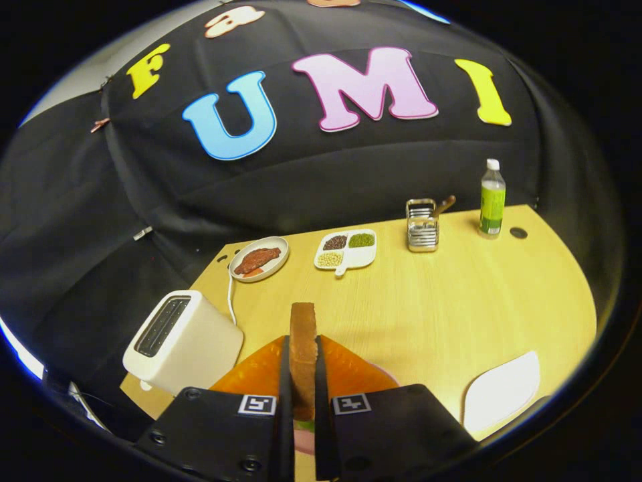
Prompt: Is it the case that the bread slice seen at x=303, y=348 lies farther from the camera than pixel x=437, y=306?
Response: No.

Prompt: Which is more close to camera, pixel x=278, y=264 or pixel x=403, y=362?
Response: Pixel x=403, y=362.

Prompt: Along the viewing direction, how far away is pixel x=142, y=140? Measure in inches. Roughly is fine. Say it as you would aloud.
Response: Twenty-three inches.

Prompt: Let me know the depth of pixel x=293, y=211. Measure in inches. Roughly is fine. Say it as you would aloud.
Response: Twenty-nine inches.

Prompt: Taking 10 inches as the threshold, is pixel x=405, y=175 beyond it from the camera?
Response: Yes.

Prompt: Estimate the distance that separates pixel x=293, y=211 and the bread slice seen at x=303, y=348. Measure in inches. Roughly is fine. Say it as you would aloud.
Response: Twenty-six inches.

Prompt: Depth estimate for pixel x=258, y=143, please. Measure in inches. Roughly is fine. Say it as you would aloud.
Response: Twenty-three inches.

